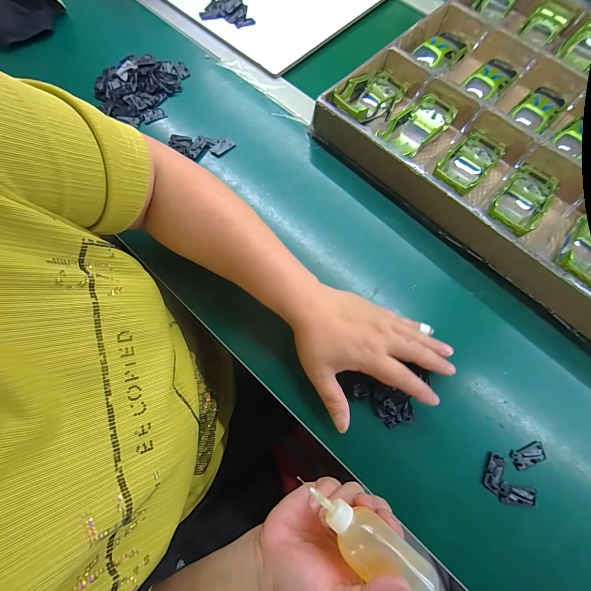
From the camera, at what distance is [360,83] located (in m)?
0.42

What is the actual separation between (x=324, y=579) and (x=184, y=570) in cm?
16.0

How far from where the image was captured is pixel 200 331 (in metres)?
0.40

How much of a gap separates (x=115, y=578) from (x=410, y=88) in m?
0.60

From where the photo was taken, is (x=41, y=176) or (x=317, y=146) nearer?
(x=41, y=176)

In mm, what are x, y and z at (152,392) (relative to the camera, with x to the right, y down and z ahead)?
(-110, 75, 227)

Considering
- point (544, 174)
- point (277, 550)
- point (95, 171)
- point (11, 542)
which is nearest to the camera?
point (11, 542)

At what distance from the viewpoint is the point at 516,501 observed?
28.3 cm

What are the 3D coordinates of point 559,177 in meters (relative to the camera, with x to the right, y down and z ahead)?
(0.334, -0.150, 0.374)

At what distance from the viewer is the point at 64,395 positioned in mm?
189

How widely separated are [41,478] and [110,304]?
110 mm

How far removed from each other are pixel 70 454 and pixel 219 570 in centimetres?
18.3

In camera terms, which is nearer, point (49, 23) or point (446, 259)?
point (446, 259)

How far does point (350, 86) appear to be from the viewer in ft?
1.30

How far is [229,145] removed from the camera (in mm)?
413

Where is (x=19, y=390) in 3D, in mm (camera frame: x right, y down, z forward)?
(-151, 52, 161)

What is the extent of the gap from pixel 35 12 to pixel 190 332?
0.56 metres

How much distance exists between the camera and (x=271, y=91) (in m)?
0.45

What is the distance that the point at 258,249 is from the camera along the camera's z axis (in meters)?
0.28

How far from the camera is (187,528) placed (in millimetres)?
441

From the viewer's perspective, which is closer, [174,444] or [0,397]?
[0,397]

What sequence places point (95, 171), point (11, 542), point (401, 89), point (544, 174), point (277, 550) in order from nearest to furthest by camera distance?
point (11, 542), point (95, 171), point (277, 550), point (544, 174), point (401, 89)

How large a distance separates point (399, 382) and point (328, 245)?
2.069ft
